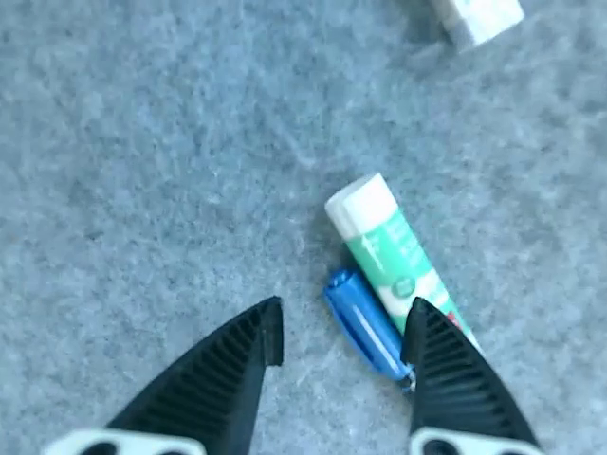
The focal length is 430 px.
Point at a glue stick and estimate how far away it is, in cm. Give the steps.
Pixel: (397, 254)
Endpoints: (375, 290), (428, 259)
Size in the image = sqrt((428 - 375)^2 + (290 - 259)^2) = 61 px
Physical size ≈ 1.9 cm
Distance from the camera = focal length * physical size / size in the image = 430 * 1.9 / 61 = 13.4 cm
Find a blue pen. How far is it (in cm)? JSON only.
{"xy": [367, 328], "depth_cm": 13.7}
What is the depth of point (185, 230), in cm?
13.7
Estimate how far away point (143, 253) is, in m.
0.137
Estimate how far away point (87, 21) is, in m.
0.125
